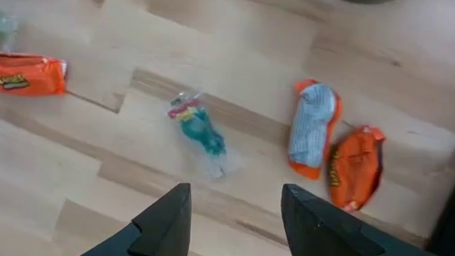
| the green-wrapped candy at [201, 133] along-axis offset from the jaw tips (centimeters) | 14 |
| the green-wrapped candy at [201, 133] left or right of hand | left |
